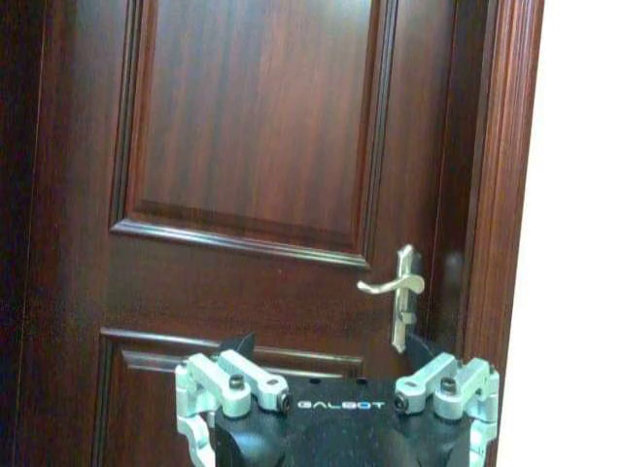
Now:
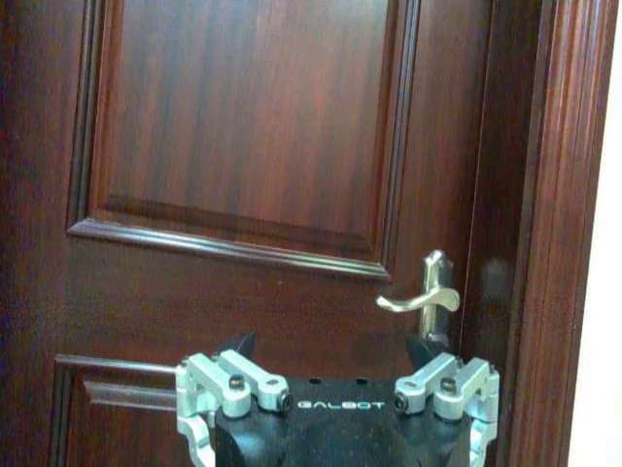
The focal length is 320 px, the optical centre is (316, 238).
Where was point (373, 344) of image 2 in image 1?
[356, 321]
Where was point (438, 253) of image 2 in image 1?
[409, 247]
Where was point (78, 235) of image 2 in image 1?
[118, 233]
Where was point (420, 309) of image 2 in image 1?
[393, 292]
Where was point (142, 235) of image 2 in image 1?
[169, 233]
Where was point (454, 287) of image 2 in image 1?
[421, 274]
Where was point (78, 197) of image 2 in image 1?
[117, 203]
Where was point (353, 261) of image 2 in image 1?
[339, 253]
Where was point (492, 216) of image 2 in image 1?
[450, 217]
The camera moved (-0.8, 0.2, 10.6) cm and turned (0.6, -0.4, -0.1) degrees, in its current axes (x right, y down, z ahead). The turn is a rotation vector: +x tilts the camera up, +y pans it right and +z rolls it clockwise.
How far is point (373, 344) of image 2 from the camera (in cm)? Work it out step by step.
Same point in image 1: (356, 321)
Lens distortion: small, but non-square pixels can throw off triangulation
Depth ≈ 47.5 cm
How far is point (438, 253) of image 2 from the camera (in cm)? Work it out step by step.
Same point in image 1: (409, 247)
Lens distortion: small
Without the rotation = (409, 247) rotated by (-0.6, 0.4, 0.1) degrees = (411, 251)
Shift in x = 411 − 438 = -27 px
Pixels from centre = 411 − 316 = 95 px
Depth = (focal length × move right − pixels from centre × move ahead) ÷ shift = (320 × (-0.8) − 95 × 10.6) ÷ (-27) = (-256 − 1007) ÷ (-27) = -1263 ÷ (-27) = 46.8 cm
